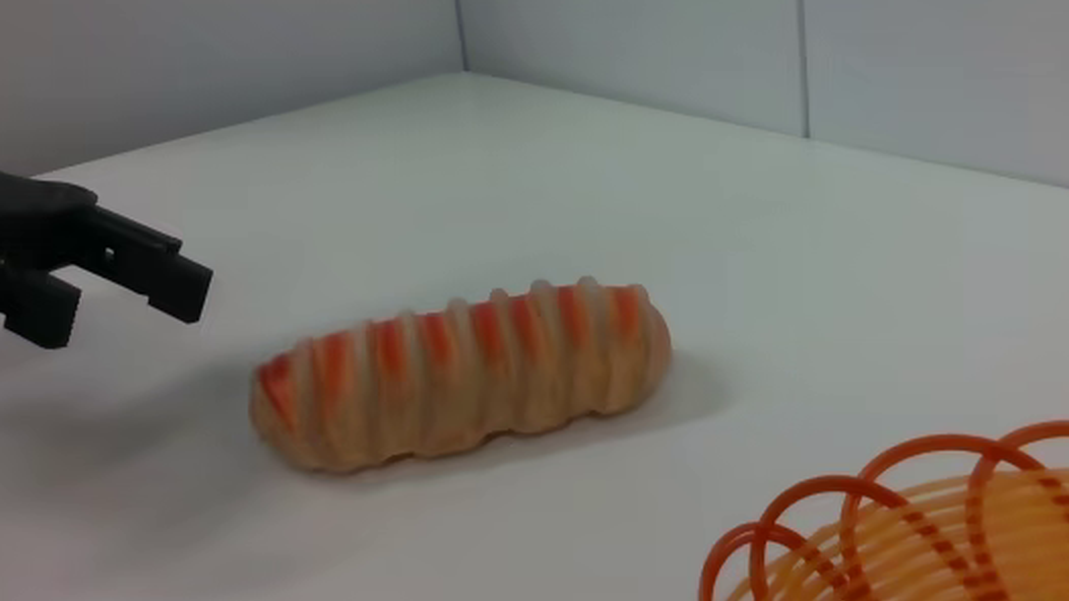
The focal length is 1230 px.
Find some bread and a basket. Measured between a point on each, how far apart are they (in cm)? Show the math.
Bread: pixel (464, 370), depth ~ 41.6 cm
Basket: pixel (1059, 539), depth ~ 29.0 cm
Difference across the image ~ 15.2 cm
Depth difference = 41.6 - 29.0 = 12.6 cm
Straight-line distance = sqrt(difference across the image**2 + depth difference**2) = sqrt(15.2**2 + 12.6**2) = 19.7 cm
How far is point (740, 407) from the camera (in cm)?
42.8
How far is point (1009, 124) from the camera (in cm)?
61.8
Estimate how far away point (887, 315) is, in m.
0.486
